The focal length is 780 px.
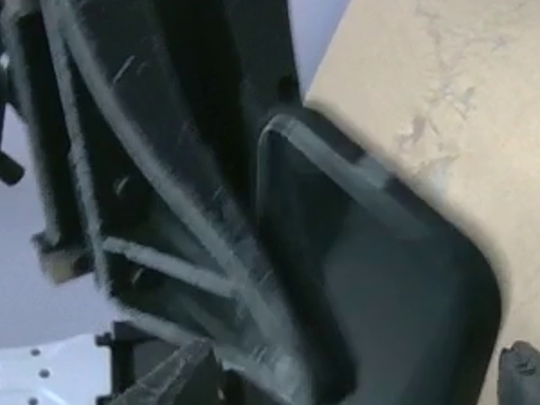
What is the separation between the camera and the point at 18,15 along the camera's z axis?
207 millimetres

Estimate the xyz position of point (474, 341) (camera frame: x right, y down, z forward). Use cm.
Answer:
(3.9, 2.7, 14.6)

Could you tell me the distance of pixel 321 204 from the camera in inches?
6.76

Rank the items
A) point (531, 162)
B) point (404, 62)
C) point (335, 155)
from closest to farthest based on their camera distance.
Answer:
point (335, 155), point (531, 162), point (404, 62)

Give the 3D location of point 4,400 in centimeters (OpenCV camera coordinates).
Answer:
(-14.5, 11.0, 44.2)

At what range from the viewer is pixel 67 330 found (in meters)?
0.806

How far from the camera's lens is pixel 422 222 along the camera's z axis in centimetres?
14.6

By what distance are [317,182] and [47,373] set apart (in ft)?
1.106

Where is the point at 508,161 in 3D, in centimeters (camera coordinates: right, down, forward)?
(13.6, -2.4, 43.6)

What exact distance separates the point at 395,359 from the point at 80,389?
0.325 meters

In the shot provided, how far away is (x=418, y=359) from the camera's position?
15.7 cm

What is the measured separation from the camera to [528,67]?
0.442 meters

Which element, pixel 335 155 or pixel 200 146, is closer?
pixel 335 155

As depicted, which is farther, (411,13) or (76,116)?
(411,13)

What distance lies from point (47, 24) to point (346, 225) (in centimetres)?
9.1

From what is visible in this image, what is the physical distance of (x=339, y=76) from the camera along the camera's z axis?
65.3 cm

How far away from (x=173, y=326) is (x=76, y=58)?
0.253ft

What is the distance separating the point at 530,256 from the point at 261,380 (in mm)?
244

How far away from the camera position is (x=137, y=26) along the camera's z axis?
0.197 meters

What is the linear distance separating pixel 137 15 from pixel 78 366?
31.2cm

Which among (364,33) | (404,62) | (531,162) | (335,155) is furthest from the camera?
(364,33)

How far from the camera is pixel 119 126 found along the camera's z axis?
0.198 metres

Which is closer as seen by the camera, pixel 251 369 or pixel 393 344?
pixel 393 344
